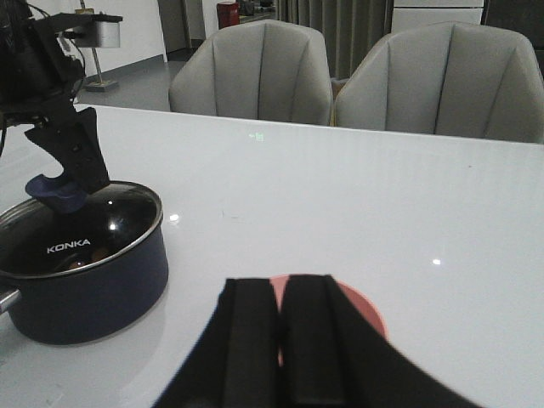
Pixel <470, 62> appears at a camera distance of 101.9 cm.
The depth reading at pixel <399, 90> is 108.9 cm.
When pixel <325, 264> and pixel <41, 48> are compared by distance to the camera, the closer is pixel <41, 48>.
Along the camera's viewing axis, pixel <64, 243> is 37.8 cm out.
